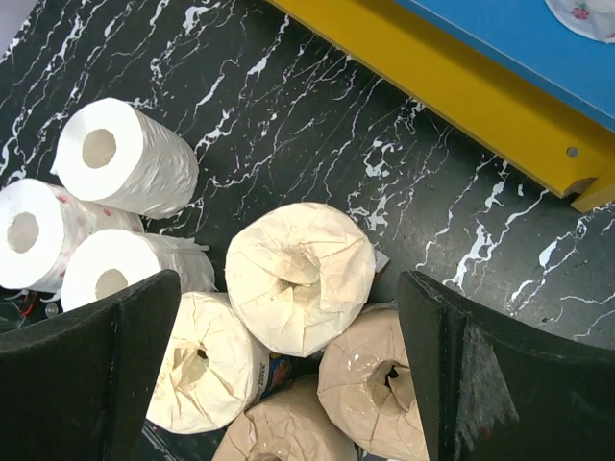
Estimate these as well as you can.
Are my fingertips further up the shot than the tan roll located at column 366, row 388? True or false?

true

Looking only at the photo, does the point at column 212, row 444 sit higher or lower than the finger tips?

lower

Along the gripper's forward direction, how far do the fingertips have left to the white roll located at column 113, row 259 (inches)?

4.9 in

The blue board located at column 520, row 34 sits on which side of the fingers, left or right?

right

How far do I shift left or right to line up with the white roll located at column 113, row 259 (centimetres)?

left by 16.9 cm

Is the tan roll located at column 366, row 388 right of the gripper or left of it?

right

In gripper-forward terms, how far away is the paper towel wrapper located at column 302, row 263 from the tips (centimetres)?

8.7 cm

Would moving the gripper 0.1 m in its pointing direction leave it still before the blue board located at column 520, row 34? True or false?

true

